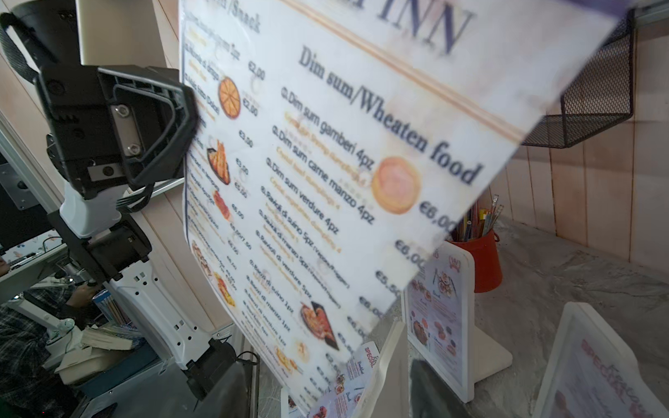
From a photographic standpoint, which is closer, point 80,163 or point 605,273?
point 80,163

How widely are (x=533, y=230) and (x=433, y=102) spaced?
0.738m

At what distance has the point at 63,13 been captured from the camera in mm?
198

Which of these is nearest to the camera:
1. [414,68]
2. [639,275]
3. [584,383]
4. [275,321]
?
[414,68]

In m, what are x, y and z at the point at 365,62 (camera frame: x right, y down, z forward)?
(0.008, -0.037, 0.077)

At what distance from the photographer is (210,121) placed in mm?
139

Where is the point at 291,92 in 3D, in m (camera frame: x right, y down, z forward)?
(-0.015, -0.038, 0.099)

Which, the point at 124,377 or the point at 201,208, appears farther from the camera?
the point at 124,377

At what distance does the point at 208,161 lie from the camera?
0.150 m

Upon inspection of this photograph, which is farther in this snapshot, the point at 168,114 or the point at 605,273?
the point at 605,273

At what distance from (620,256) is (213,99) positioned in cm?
69.7

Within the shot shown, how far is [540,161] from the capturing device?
0.628 m

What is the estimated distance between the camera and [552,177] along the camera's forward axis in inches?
24.06

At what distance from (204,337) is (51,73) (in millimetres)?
465

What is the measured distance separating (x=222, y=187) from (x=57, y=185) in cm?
90.3

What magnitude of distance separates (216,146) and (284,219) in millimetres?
55

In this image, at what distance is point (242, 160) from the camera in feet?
0.428

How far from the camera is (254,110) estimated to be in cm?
11.5

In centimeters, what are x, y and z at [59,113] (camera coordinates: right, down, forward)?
(-15.5, -5.0, 15.6)

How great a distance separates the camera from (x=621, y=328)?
1.316 ft

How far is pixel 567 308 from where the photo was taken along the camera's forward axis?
24.4 cm

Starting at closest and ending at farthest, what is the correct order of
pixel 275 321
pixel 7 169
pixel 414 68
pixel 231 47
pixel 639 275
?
pixel 414 68
pixel 231 47
pixel 275 321
pixel 639 275
pixel 7 169

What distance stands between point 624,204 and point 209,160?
0.670m
